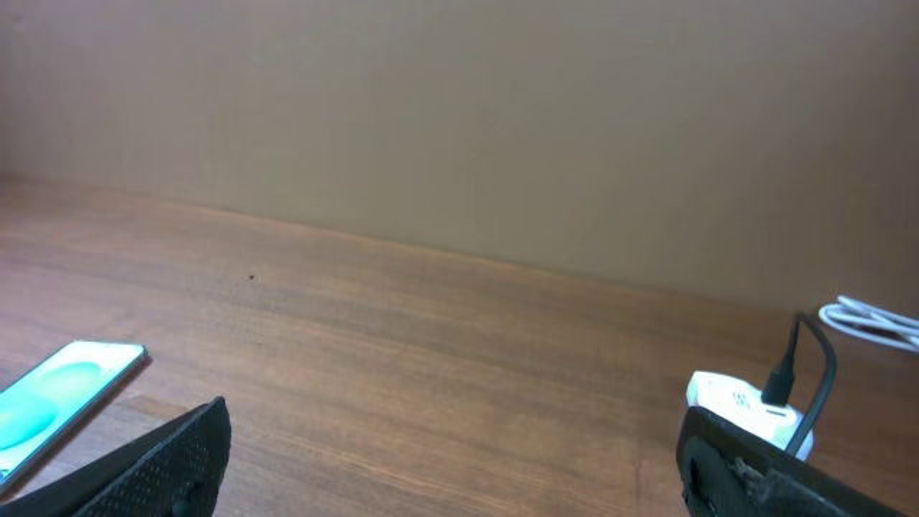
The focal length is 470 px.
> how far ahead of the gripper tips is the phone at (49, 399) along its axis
18.7 centimetres
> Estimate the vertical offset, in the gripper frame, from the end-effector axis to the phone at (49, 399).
16.2 centimetres down
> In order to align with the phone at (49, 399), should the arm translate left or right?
left
